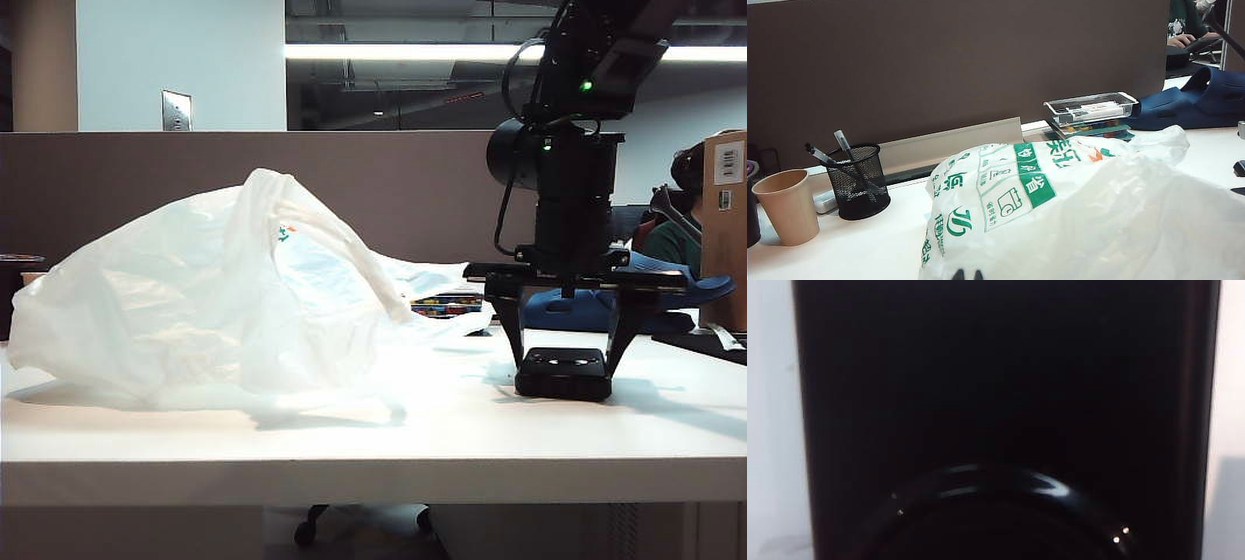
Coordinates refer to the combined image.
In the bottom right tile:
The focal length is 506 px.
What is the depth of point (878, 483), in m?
0.085
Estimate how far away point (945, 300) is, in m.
0.080
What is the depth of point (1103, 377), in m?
0.081
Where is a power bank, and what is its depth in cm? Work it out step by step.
Pixel: (1005, 362)
Edges: (805, 431), (1208, 431)
Apparent size = 1208 - 805 = 403 px
Actual size ≈ 6.7 cm
Distance from the camera = focal length · actual size / apparent size = 506 · 6.7 / 403 = 8.4 cm
